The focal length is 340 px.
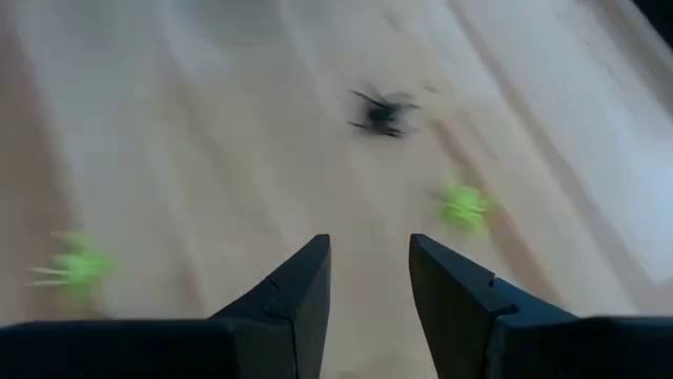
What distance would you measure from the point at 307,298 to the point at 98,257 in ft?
0.478

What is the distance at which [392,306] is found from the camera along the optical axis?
0.510ft

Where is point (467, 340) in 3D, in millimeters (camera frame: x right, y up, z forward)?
(25, -30, 68)

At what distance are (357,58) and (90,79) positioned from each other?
145mm

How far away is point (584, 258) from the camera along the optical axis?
160 millimetres

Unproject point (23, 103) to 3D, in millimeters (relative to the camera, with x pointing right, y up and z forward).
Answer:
(-171, 46, 180)

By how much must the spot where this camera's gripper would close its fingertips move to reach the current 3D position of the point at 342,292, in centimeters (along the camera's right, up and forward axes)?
(-1.1, -2.9, 4.8)

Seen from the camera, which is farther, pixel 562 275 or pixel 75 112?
pixel 75 112

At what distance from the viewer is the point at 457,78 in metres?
0.183

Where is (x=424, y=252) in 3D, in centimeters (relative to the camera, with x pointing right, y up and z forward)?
(2.1, -1.7, 9.0)

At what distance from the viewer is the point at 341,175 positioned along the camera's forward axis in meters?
0.170

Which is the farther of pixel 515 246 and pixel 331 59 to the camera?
pixel 331 59

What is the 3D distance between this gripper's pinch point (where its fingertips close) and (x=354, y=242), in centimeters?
5.4

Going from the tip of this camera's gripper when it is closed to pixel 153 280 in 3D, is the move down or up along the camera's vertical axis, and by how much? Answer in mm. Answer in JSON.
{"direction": "down", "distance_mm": 24}

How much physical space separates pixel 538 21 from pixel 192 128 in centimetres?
20.0

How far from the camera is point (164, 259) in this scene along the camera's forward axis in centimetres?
16.1

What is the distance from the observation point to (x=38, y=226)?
16.4cm

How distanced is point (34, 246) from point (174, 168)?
74 mm

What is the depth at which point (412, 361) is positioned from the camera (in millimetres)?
150

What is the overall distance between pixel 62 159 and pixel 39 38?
0.076 m

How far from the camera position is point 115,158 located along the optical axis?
17.2cm

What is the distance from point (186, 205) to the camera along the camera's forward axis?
16.7 centimetres

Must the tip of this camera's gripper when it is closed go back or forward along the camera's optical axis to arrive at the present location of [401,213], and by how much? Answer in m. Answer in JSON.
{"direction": "forward", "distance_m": 0.056}

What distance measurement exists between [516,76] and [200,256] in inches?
7.39

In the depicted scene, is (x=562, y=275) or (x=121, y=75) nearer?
(x=562, y=275)
